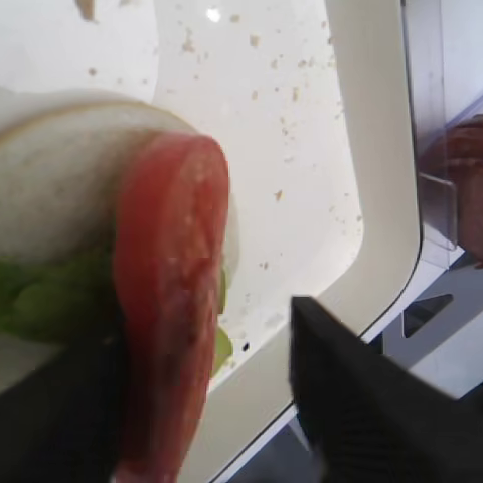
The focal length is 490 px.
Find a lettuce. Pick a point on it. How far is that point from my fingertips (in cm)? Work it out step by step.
Where the fingertips would meet: at (217, 332), depth ≈ 12.1 cm
Lettuce: at (42, 301), depth ≈ 11.8 cm
Ahead = object depth − fingertip depth = 11.8 − 12.1 = -0.3 cm
Right of the fingertips ≈ -4.2 cm
Down from the fingertips ≈ -0.8 cm
Distance = √(ahead² + right² + down²) = √((-0.3)² + (-4.2)² + (-0.8)²) = 4.3 cm
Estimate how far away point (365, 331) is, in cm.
22.2
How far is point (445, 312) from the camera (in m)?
0.391
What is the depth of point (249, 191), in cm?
18.1
